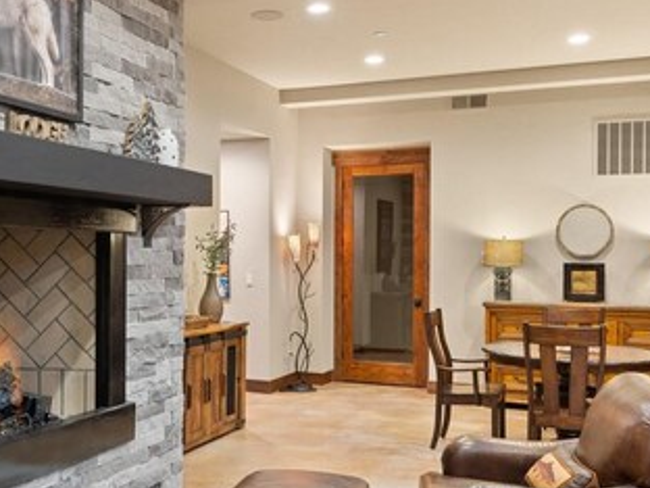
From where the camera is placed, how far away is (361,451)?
5.61 meters

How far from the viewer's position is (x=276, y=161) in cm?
789

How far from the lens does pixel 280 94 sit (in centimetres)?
797

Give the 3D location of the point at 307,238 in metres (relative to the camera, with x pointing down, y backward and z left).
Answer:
(-0.05, -8.29, 0.20)

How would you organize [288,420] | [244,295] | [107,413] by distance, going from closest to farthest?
[107,413]
[288,420]
[244,295]

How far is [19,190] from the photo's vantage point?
2904mm

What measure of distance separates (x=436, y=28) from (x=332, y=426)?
309cm

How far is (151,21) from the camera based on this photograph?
164 inches

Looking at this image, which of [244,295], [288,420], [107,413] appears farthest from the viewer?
[244,295]

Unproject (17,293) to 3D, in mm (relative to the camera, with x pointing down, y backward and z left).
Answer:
(233, -3699, 1469)

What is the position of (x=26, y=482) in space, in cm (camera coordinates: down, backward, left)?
(96, -310, 120)

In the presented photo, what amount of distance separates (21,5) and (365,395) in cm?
557

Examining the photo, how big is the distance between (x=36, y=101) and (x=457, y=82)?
494 cm

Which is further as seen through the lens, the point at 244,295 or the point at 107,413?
the point at 244,295

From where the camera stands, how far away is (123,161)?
317cm

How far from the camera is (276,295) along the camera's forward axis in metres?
7.75

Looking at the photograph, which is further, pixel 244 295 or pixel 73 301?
pixel 244 295

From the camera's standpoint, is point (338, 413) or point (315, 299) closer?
point (338, 413)

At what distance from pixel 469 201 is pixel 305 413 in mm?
2739

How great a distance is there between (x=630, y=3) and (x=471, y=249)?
315 centimetres

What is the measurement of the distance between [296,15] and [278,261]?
2.91 m

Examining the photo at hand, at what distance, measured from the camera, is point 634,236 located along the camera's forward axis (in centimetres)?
761

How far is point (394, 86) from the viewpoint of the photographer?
25.0ft
